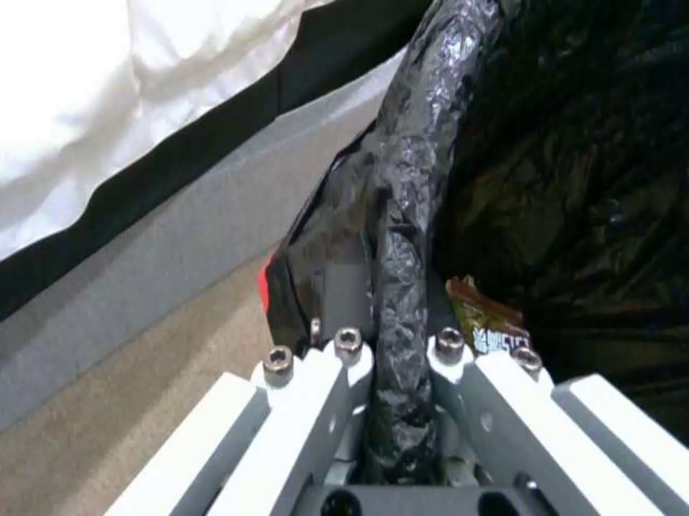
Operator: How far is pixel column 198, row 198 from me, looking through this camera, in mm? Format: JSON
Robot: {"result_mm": 495}
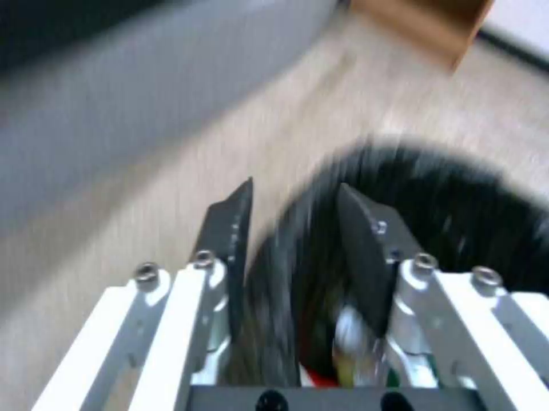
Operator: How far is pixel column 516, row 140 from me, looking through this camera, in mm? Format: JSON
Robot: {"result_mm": 806}
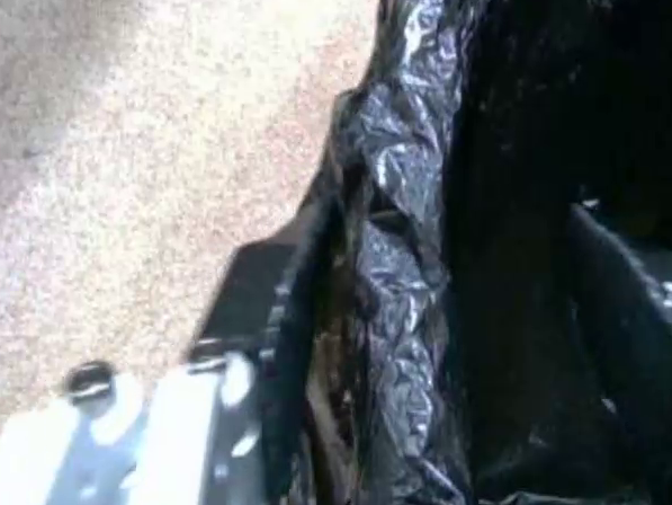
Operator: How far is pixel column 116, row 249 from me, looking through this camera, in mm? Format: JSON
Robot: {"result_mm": 386}
